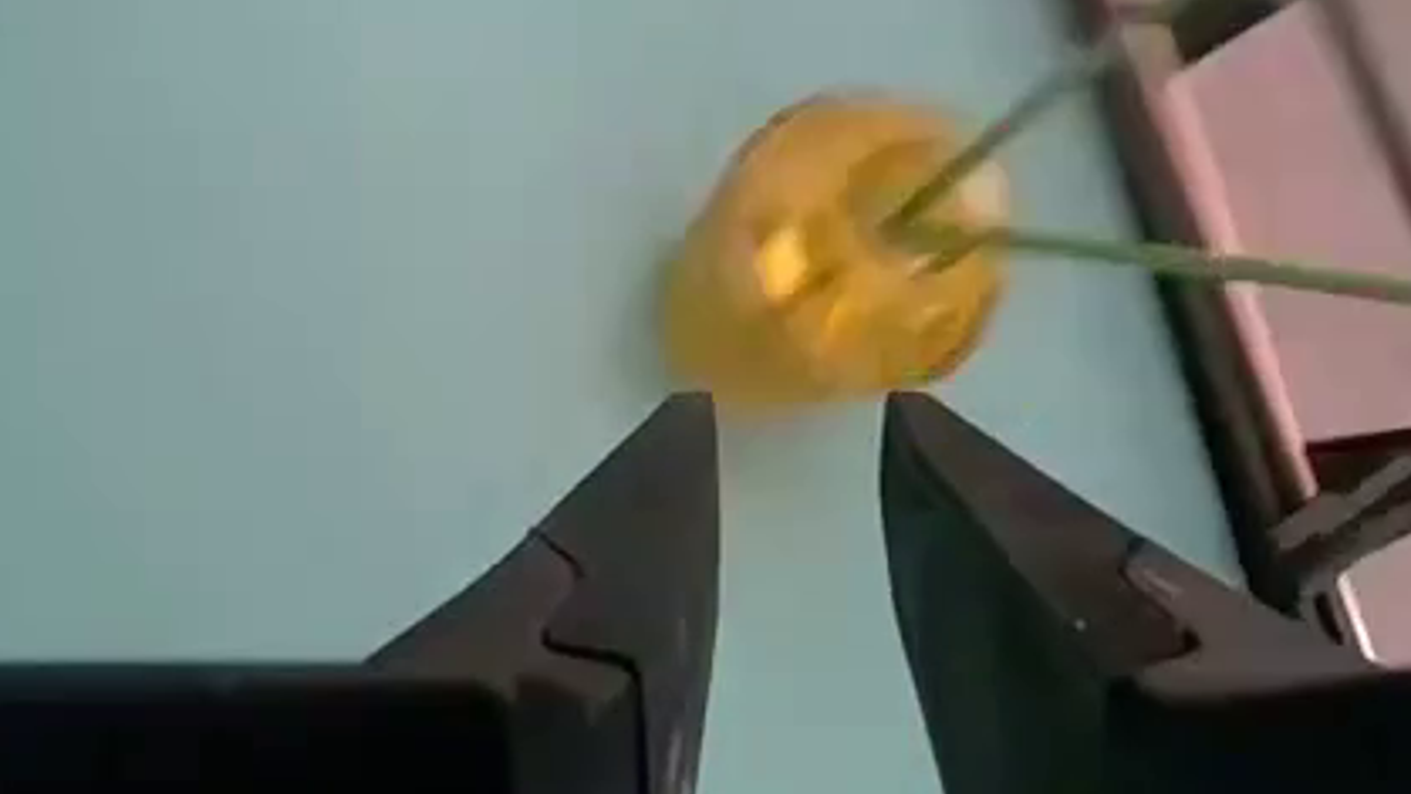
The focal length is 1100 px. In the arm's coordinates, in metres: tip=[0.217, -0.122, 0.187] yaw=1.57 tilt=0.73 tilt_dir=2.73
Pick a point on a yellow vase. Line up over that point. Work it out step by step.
Yellow vase: at (815, 309)
Where the gripper would land: (496, 540)
Error right in the picture ≈ 0.060 m
Error up in the picture ≈ 0.050 m
Picture right, in the arm's axes = (cos(yaw), sin(yaw)) = (cos(1.57), sin(1.57)) = (0.001, 1.000)
Picture up, in the arm's axes = (-sin(yaw), cos(yaw)) = (-1.000, 0.001)
Move = error right * picture right + error up * picture up = 0.060 * (0.001, 1.000) + 0.050 * (-1.000, 0.001) = (-0.050, 0.060) m
Goal = tip + move = (0.217, -0.122) + (-0.050, 0.060) = (0.167, -0.062) m
Length of the move = sqrt((-0.050)^2 + 0.060^2) = 0.078 m
Already lined up (within 0.02 m)? 0.078 >= 0.02, so no
